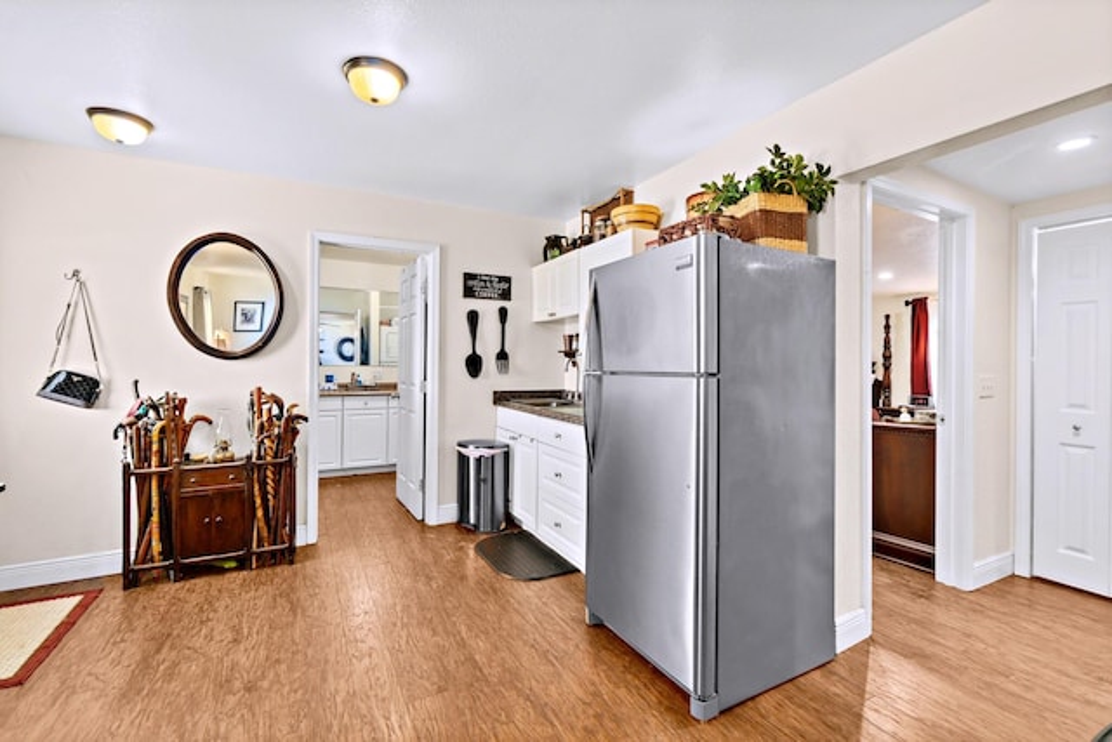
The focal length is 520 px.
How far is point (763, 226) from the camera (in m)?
2.100
